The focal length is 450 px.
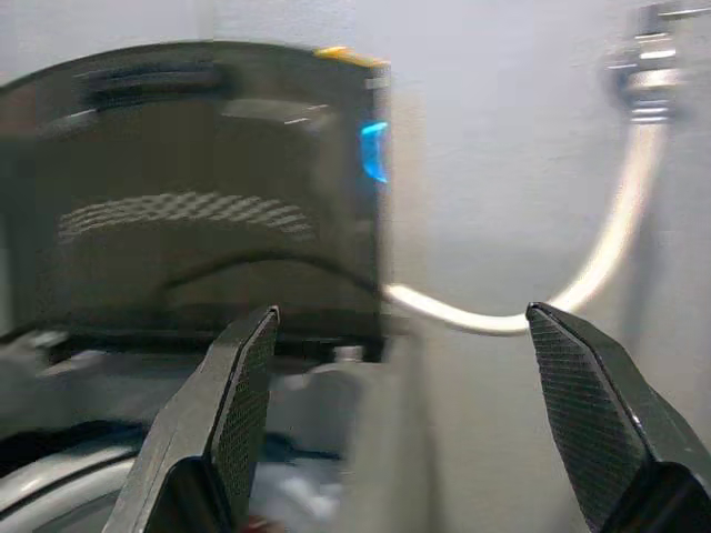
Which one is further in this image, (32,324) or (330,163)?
(32,324)

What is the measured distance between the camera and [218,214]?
1.493ft

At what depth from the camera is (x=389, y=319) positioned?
0.444 m

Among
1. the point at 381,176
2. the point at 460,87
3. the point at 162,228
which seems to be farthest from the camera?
the point at 460,87

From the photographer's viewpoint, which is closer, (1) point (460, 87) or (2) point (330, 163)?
(2) point (330, 163)

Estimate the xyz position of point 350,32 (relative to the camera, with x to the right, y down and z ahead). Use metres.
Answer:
(-0.007, -0.276, 0.543)

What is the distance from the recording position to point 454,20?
52.5 centimetres

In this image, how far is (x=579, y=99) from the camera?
1.684 ft

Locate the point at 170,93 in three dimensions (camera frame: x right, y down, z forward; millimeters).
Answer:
(-178, -160, 430)

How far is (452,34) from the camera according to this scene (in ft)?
1.731

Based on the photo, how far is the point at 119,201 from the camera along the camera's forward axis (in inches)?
18.58

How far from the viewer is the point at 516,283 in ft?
1.841

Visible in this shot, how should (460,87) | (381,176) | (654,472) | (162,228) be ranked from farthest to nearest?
(460,87), (162,228), (381,176), (654,472)

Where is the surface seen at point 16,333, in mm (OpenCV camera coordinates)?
(-391, 84, 516)

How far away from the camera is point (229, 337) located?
9.1cm

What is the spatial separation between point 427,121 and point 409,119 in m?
0.022

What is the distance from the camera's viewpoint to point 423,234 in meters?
0.571

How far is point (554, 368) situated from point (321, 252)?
1.151ft

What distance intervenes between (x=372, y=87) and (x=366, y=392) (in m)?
0.264

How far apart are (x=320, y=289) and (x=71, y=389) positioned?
30.2 centimetres

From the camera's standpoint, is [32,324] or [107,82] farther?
[32,324]

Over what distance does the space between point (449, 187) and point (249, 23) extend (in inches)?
12.65

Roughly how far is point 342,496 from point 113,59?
0.432 m
